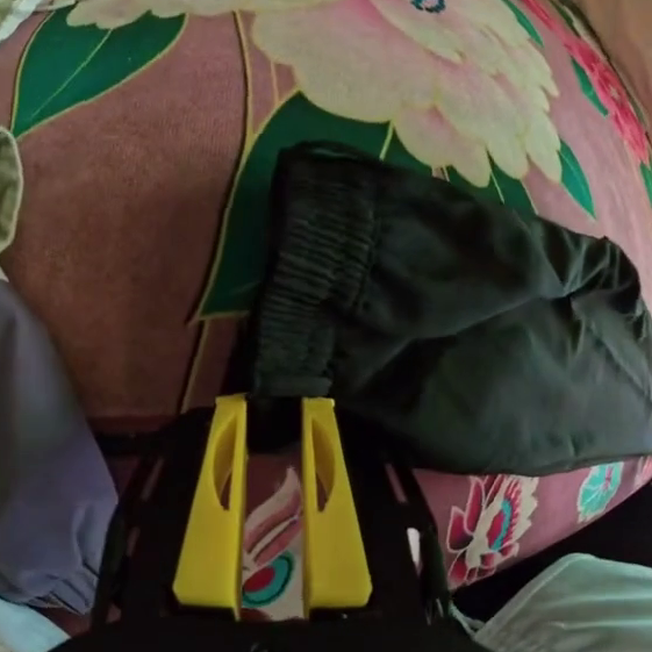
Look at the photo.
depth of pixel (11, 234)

Approximately 14.0 cm.

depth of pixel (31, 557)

Approximately 9.1 cm.

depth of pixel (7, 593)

Approximately 8.0 cm.

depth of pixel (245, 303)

Approximately 21.5 cm.

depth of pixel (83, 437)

Approximately 14.5 cm.

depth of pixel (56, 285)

Approximately 17.0 cm.

